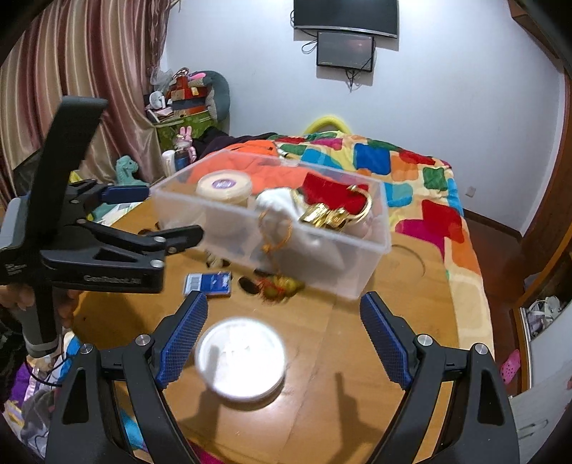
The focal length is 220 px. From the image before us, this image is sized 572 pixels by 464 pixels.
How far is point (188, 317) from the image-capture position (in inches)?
3.41

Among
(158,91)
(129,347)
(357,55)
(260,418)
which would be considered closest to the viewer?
(129,347)

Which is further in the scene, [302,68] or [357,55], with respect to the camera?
[302,68]

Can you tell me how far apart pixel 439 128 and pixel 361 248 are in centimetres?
170.8

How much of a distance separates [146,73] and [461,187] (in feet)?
9.79

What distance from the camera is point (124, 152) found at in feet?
4.83

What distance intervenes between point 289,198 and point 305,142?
73.9 cm

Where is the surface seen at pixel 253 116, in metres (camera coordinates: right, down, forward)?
(-0.243, -1.038, 1.682)

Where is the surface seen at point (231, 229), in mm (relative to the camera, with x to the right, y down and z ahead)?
(-48, -7, 211)

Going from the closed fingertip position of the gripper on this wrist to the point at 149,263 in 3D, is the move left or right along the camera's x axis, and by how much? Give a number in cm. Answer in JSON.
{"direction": "left", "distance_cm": 7.5}

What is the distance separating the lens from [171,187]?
24.7 centimetres

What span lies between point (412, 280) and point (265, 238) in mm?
192

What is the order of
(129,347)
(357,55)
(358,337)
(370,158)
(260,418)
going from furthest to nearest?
(357,55) > (370,158) > (358,337) > (260,418) > (129,347)

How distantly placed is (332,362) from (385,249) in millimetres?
104

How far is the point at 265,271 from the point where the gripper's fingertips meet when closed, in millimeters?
108

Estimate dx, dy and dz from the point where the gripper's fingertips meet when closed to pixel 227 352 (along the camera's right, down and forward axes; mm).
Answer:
(-38, 44, 6)

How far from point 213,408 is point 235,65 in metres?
2.06

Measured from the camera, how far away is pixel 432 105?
3.600 ft

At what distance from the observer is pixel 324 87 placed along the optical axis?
1.34 m

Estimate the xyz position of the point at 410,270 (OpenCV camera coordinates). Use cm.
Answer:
(17.0, 4.4, 25.3)

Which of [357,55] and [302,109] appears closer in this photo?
[357,55]

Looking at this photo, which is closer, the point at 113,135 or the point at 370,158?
the point at 370,158

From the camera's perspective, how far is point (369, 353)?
168mm

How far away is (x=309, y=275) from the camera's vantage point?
0.698 ft

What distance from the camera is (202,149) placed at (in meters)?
1.10

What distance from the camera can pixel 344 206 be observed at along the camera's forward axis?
8.20 inches

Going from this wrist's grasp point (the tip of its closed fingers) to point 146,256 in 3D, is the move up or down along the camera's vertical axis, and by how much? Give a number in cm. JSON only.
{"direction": "up", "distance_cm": 2.5}
